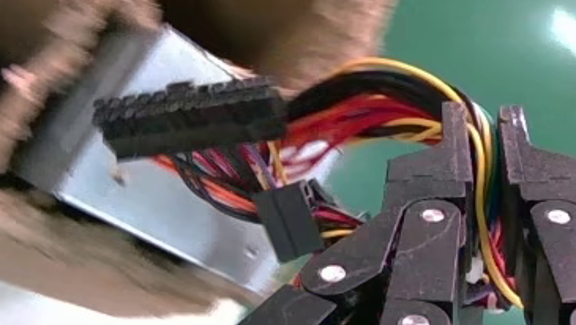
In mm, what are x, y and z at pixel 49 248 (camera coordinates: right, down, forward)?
(-80, 29, 265)

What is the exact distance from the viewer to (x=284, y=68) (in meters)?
0.352

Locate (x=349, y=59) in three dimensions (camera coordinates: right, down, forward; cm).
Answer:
(2.8, -4.7, 31.1)

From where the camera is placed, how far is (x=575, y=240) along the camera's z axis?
102 mm

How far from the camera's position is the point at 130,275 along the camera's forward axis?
0.279m

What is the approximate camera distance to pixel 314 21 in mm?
345

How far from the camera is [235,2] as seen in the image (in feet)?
1.315

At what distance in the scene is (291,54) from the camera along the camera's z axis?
357mm

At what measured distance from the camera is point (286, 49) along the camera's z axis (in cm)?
37.0

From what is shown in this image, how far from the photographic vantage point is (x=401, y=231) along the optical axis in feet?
0.365

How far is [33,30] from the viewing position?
330mm

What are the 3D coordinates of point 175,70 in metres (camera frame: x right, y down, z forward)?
(-0.046, -0.040, 0.310)
